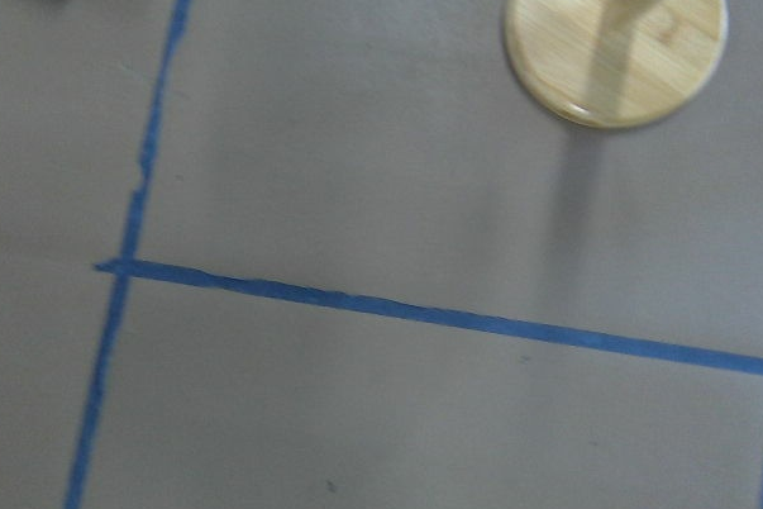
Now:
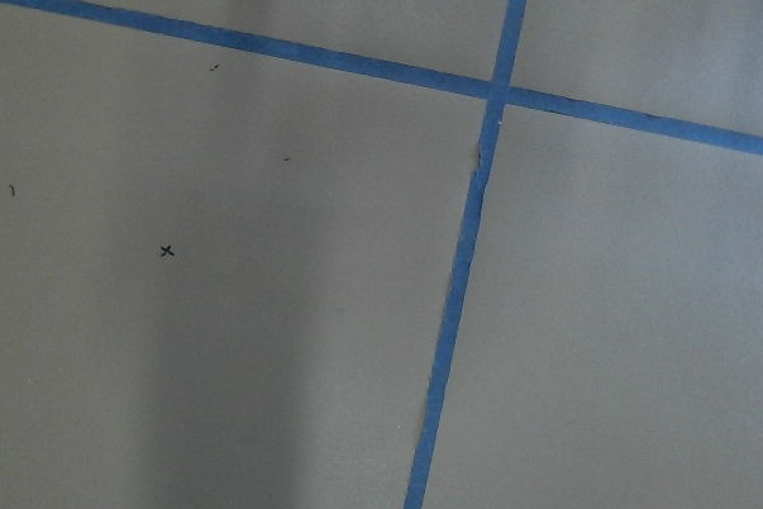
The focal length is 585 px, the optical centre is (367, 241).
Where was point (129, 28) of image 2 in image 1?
[441, 324]
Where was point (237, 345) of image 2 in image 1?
out of view
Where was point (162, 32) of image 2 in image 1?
[473, 327]
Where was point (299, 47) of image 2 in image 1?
[600, 335]
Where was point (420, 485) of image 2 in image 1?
out of view
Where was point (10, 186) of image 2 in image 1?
[332, 482]
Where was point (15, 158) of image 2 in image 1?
[337, 454]
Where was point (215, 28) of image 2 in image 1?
[521, 320]
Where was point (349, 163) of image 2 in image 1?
[653, 443]
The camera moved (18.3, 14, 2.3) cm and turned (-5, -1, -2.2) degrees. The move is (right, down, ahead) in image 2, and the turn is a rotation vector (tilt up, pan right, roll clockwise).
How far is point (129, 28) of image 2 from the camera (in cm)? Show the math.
In image 1: (441, 324)
Lens distortion: small
With the camera's turn undone = (441, 324) rotated by (5, 1, 2.2) degrees = (448, 276)
Disparity in x = 448 − 129 = 319 px
Pixels from centre = 448 − 367 = 81 px
Depth = (focal length × move right − pixels from centre × move ahead) ÷ disparity = (585 × 18.3 − 81 × 2.3) ÷ 319 = (10705.5 − 186.3) ÷ 319 = 10519.2 ÷ 319 = 33.0 cm
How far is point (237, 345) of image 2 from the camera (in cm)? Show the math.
In image 1: out of view, so can't triangulate
Estimated depth ≈ 33.4 cm
